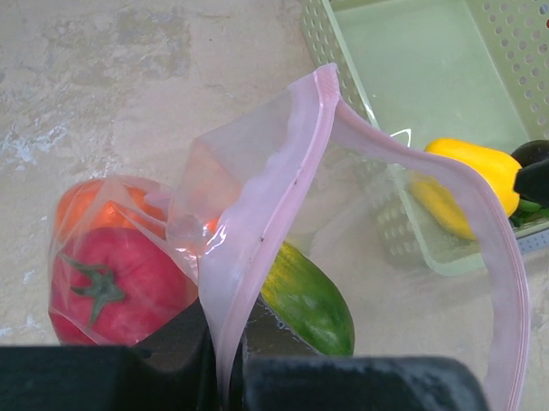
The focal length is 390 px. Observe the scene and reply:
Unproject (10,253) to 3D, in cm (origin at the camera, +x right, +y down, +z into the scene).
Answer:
(-22.8, 4.1, 32.1)

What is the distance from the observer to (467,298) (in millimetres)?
366

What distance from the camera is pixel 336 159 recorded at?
380 mm

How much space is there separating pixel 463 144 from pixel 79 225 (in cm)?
30.9

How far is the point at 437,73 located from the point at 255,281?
0.401 metres

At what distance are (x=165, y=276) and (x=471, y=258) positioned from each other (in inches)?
8.48

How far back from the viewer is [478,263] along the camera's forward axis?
0.286 metres

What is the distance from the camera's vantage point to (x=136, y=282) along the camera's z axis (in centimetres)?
20.8

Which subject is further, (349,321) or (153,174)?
(153,174)

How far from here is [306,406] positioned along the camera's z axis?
3.0cm

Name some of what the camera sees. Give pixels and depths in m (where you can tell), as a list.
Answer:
- zipper (292, 209)
- red tomato (114, 284): 0.206 m

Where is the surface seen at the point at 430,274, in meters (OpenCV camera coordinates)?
(0.144, 0.064, 0.366)

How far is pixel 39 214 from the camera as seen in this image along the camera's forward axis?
331 millimetres

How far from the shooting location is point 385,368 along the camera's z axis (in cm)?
3.3

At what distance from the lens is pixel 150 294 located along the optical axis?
208mm

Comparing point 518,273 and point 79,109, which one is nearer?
point 518,273

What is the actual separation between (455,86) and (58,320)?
41.5 centimetres

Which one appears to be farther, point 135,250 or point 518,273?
point 135,250
